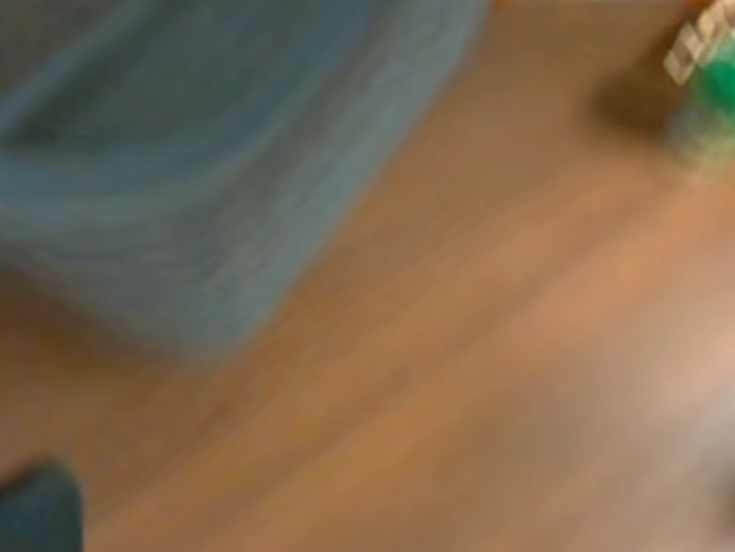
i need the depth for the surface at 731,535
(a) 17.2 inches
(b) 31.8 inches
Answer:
a
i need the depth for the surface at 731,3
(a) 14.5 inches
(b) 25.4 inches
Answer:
b
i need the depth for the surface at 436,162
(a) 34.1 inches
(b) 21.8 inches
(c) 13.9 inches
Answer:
b
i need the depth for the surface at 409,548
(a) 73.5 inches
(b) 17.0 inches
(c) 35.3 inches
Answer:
b
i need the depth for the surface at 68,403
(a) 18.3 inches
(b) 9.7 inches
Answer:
a
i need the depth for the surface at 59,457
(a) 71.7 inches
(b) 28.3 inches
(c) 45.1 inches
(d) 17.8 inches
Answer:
d
